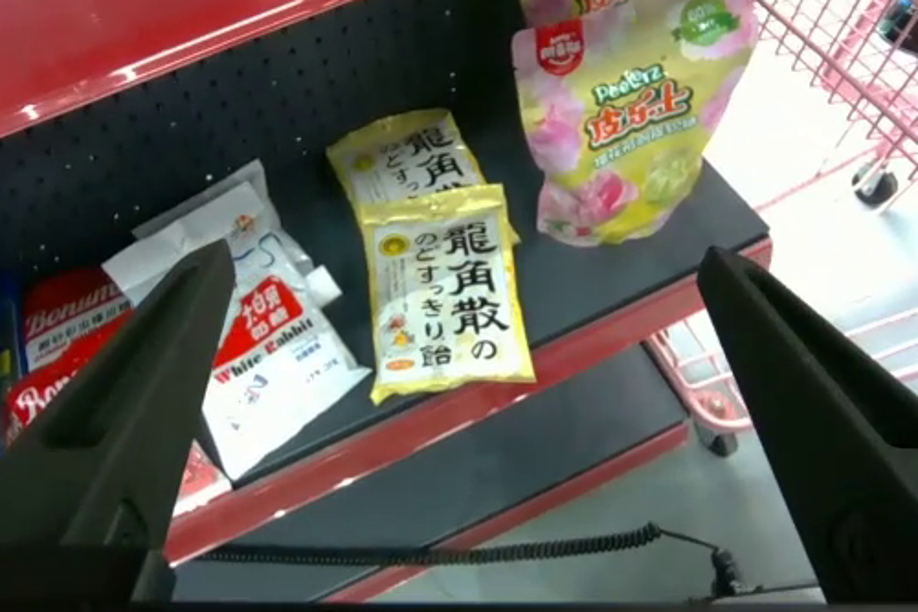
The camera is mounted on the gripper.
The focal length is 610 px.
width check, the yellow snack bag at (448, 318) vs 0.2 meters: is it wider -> No
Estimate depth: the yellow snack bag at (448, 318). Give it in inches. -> Around 19.5 inches.
